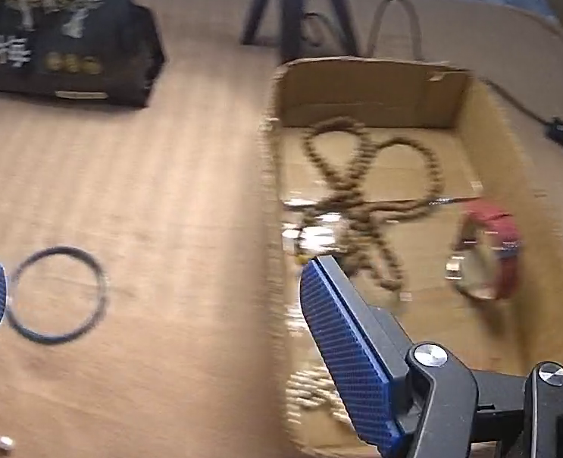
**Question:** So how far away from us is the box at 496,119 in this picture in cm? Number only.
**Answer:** 31.4

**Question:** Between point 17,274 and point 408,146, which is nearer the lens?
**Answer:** point 17,274

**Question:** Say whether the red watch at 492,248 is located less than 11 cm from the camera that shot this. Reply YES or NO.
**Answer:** NO

